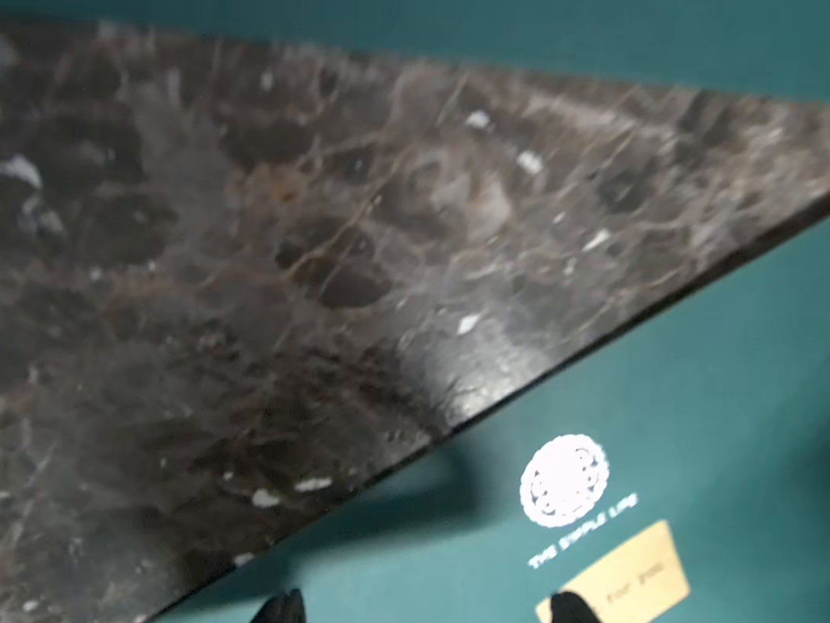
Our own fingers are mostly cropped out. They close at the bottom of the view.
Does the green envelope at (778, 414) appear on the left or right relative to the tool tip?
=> Right.
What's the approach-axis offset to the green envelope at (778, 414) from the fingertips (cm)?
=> Roughly 3.8 cm.
